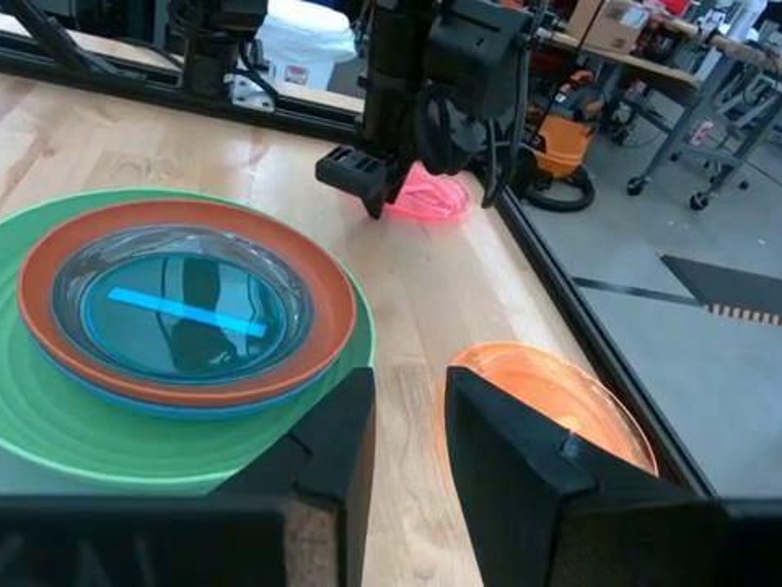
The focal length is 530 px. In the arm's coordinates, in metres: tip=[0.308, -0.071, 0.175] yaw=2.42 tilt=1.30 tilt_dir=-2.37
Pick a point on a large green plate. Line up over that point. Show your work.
Large green plate: at (116, 447)
Going straight down, the gripper lands: below the picture
Offset right in the picture ≈ -0.092 m
Offset up in the picture ≈ 0.089 m
Picture right, in the arm's axes = (cos(yaw), sin(yaw)) = (cos(2.42), sin(2.42)) = (-0.751, 0.661)
Picture up, in the arm's axes = (-sin(yaw), cos(yaw)) = (-0.661, -0.751)
Move = offset right × picture right + offset up × picture up = -0.092 × (-0.751, 0.661) + 0.089 × (-0.661, -0.751) = (0.010, -0.128) m
Target = tip + move = (0.308, -0.071) + (0.010, -0.128) = (0.318, -0.199) m
Distance to move = √(0.010² + (-0.128)²) = 0.128 m
Lined up before the move (within 0.02 m)? 0.128 ≥ 0.02, so no
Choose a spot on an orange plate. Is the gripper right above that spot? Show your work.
Orange plate: at (210, 214)
Going straight down, the gripper lands: below the picture
Offset right in the picture ≈ -0.088 m
Offset up in the picture ≈ 0.270 m
Picture right, in the arm's axes = (cos(yaw), sin(yaw)) = (cos(2.42), sin(2.42)) = (-0.751, 0.661)
Picture up, in the arm's axes = (-sin(yaw), cos(yaw)) = (-0.661, -0.751)
Move = offset right × picture right + offset up × picture up = -0.088 × (-0.751, 0.661) + 0.270 × (-0.661, -0.751) = (-0.112, -0.261) m
Target = tip + move = (0.308, -0.071) + (-0.112, -0.261) = (0.196, -0.332) m
Distance to move = √((-0.112)² + (-0.261)²) = 0.284 m
Lined up (within 0.02 m)? 0.284 ≥ 0.02, so no
